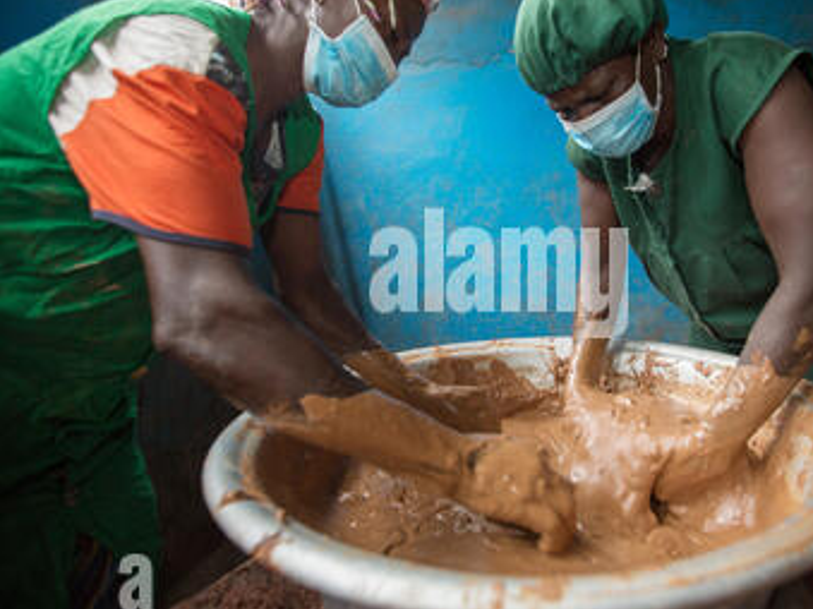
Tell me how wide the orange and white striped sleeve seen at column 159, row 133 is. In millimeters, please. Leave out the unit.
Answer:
221
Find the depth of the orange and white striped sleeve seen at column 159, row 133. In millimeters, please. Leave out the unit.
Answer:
625
